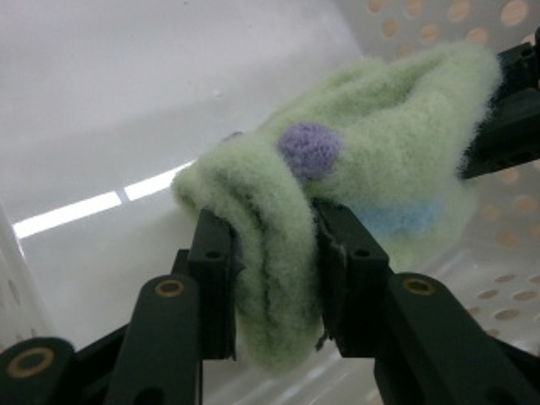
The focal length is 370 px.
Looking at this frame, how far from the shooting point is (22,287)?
111mm

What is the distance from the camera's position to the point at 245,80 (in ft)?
0.56

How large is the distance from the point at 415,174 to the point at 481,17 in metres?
0.11

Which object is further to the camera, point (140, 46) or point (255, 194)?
point (140, 46)

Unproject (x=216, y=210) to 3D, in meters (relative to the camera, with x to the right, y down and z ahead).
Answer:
(-0.013, 0.002, 0.089)

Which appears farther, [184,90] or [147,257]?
[184,90]

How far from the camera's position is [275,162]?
90mm

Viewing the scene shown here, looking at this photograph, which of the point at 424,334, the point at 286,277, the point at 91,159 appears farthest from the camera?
the point at 91,159

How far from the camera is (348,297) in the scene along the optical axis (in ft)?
0.24

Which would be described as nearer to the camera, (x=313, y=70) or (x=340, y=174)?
(x=340, y=174)

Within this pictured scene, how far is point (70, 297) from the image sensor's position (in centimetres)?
12.1

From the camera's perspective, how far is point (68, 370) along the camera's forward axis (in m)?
0.05

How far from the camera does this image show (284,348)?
91 millimetres

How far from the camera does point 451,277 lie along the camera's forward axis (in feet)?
0.64

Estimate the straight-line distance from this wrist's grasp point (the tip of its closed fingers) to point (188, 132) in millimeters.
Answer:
65

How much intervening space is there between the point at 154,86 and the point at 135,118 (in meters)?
0.02

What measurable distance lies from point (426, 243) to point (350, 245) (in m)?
0.06

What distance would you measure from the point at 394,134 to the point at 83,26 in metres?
0.13

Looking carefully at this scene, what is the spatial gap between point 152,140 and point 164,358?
0.11m

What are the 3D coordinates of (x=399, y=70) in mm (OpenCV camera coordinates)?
(37, -38, 108)

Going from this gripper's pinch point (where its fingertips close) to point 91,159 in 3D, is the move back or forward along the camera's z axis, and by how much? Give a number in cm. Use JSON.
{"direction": "forward", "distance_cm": 2.0}

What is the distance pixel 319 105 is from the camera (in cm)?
10.0

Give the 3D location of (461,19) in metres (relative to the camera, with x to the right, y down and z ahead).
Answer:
(0.084, -0.081, 0.166)

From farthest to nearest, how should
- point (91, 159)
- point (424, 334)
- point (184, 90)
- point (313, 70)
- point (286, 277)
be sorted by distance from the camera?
1. point (313, 70)
2. point (184, 90)
3. point (91, 159)
4. point (286, 277)
5. point (424, 334)

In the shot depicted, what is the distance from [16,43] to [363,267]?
0.487 ft

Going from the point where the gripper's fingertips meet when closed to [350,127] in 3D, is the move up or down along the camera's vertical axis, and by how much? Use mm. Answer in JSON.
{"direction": "up", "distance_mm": 27}

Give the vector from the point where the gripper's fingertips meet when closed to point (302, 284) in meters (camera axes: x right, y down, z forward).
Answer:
(0.006, 0.012, -0.026)
